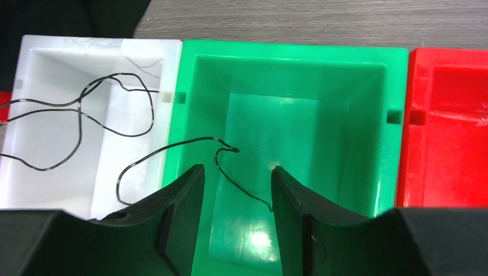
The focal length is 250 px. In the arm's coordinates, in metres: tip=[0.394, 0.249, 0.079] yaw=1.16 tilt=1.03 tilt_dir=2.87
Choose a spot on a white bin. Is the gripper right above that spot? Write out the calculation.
White bin: at (63, 62)
Going straight down, the gripper lands at: (252, 172)
Error right in the image ≈ -0.123 m
Error up in the image ≈ 0.076 m
Image right, in the arm's axes = (cos(yaw), sin(yaw)) = (cos(1.16), sin(1.16)) = (0.399, 0.917)
Image up, in the arm's axes = (-sin(yaw), cos(yaw)) = (-0.917, 0.399)
Move = error right · image right + error up · image up = -0.123 · (0.399, 0.917) + 0.076 · (-0.917, 0.399) = (-0.119, -0.082) m
Target = tip + move = (0.394, 0.249) + (-0.119, -0.082) = (0.275, 0.167) m
Distance to move = √((-0.119)² + (-0.082)²) = 0.145 m
Lined up (within 0.02 m)? 0.145 ≥ 0.02, so no
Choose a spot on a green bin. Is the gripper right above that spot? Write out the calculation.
Green bin: at (300, 103)
Going straight down, the gripper lands at: (252, 172)
Error right in the image ≈ 0.040 m
Error up in the image ≈ 0.056 m
Image right, in the arm's axes = (cos(yaw), sin(yaw)) = (cos(1.16), sin(1.16)) = (0.399, 0.917)
Image up, in the arm's axes = (-sin(yaw), cos(yaw)) = (-0.917, 0.399)
Move = error right · image right + error up · image up = 0.040 · (0.399, 0.917) + 0.056 · (-0.917, 0.399) = (-0.035, 0.059) m
Target = tip + move = (0.394, 0.249) + (-0.035, 0.059) = (0.359, 0.308) m
Distance to move = √((-0.035)² + 0.059²) = 0.069 m
Lined up (within 0.02 m)? 0.069 ≥ 0.02, so no
